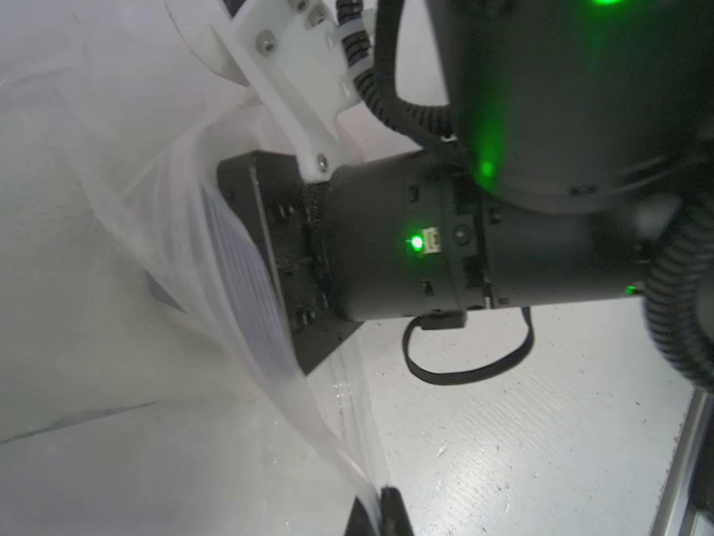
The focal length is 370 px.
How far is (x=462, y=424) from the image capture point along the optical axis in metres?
0.231

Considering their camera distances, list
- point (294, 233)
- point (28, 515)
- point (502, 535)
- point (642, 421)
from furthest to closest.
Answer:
point (642, 421)
point (502, 535)
point (28, 515)
point (294, 233)

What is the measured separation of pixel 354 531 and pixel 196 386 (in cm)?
16.0

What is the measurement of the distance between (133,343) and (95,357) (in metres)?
0.020

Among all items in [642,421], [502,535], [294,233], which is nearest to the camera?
[294,233]

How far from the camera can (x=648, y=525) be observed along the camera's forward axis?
0.762 ft

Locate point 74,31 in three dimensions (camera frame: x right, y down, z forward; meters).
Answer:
(-0.209, -0.163, 0.275)

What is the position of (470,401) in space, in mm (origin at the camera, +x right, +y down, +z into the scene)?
(74, 81, 237)

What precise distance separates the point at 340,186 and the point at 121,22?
0.282m

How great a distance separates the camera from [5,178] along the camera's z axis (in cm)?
22.2

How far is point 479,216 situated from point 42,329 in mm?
229

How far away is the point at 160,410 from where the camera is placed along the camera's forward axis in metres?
0.196

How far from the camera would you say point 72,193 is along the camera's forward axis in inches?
8.88

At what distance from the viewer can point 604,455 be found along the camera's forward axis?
0.796ft

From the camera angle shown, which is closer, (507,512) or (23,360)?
(23,360)

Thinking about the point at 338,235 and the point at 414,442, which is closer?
the point at 338,235

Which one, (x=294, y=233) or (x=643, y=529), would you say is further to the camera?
(x=643, y=529)

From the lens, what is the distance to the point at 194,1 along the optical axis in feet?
0.417

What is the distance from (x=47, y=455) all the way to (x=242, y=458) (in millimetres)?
94

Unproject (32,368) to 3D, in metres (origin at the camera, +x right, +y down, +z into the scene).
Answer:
(-0.171, 0.050, 0.189)

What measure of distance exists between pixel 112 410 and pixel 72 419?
0.018 meters

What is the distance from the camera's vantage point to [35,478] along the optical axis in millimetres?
173

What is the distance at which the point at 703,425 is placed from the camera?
0.258 meters
